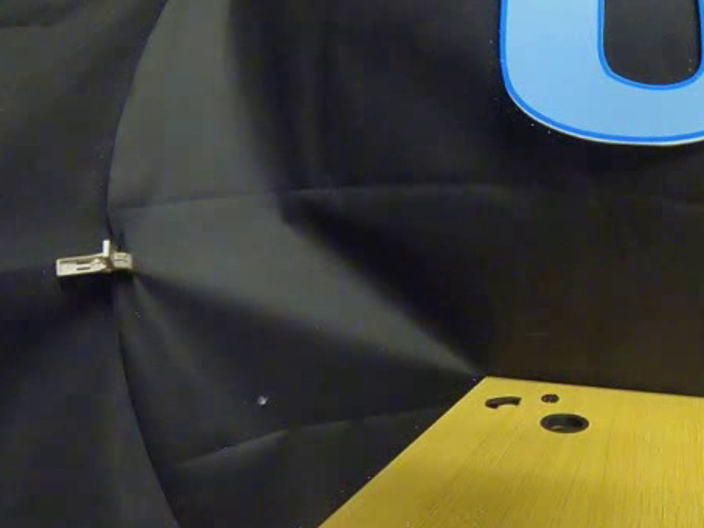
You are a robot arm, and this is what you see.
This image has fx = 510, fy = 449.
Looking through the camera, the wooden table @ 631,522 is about 0.28 m away.
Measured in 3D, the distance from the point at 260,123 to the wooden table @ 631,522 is 0.69 m.
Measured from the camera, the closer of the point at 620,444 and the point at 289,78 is the point at 620,444.
